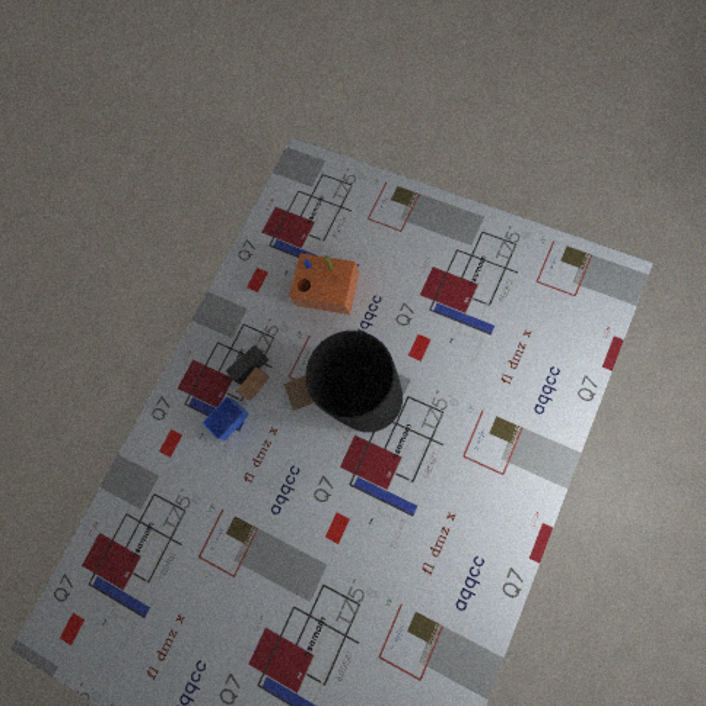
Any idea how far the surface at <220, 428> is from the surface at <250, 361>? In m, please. 0.132
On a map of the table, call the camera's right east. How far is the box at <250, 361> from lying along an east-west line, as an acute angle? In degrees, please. 41
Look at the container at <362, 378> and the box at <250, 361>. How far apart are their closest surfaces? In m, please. 0.137
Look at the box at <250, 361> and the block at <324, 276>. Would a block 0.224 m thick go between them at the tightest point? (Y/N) N
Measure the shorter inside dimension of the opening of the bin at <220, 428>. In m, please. 0.040
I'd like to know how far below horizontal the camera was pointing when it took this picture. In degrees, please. 73
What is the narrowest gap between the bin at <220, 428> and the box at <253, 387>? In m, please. 0.017
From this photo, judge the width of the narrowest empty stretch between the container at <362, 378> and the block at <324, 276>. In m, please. 0.097
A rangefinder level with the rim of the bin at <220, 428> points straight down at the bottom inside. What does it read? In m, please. 0.028
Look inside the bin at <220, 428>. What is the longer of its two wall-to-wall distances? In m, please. 0.061
